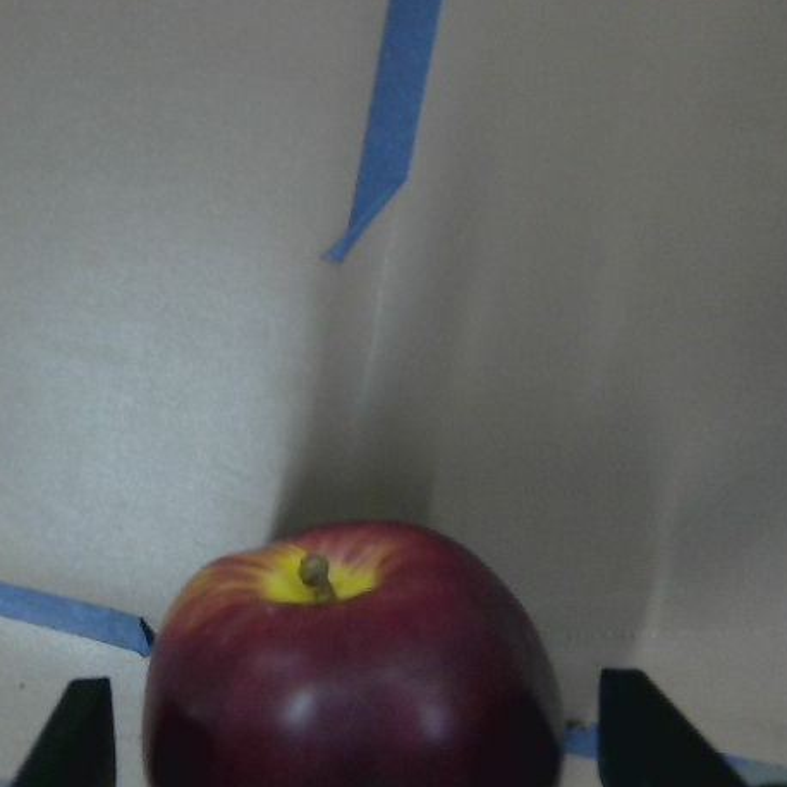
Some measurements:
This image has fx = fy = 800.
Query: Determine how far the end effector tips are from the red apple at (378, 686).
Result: 3.9 cm
